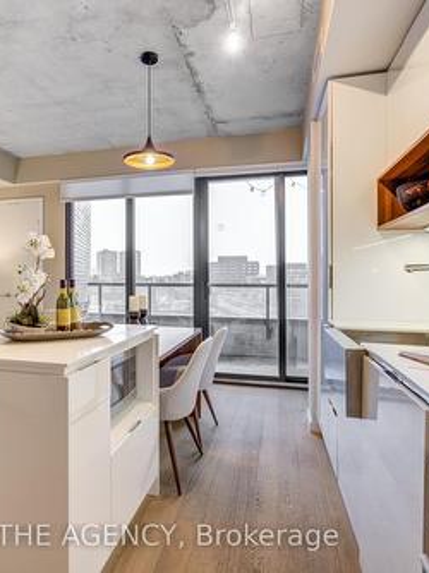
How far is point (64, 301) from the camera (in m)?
1.745
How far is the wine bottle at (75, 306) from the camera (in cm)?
180.0
